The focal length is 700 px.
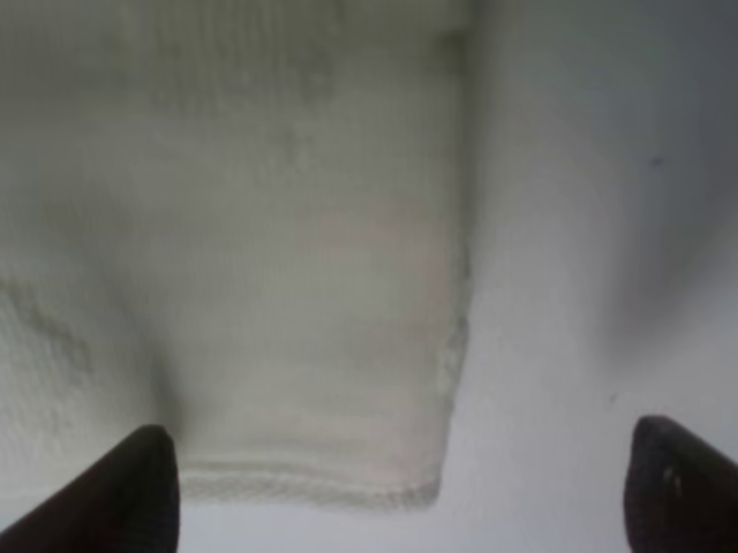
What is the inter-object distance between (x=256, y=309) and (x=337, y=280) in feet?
0.05

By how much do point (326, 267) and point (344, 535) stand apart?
0.232 ft

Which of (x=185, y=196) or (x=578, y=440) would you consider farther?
(x=578, y=440)

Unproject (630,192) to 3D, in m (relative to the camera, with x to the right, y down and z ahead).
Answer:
(0.046, -0.014, 0.123)

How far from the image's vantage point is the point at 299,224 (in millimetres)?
123

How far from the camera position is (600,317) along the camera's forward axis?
0.14m

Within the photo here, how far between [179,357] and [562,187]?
0.08 meters

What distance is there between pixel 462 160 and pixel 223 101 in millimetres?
40

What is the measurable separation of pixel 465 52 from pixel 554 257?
0.04 meters

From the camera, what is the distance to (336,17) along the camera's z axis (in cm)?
10.7

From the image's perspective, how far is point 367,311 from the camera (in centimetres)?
13.2

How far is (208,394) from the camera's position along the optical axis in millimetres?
141

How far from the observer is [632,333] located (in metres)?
0.14

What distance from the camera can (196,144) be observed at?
0.379 feet

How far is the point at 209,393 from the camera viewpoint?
0.14 m

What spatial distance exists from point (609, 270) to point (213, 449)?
0.09 m

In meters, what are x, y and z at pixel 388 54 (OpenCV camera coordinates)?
(0.003, -0.034, 0.109)

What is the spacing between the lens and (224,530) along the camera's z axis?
0.16 metres

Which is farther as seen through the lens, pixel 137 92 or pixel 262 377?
pixel 262 377

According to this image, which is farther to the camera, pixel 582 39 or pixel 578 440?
pixel 578 440

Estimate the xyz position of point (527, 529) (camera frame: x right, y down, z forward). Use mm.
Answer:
(37, 60, 164)
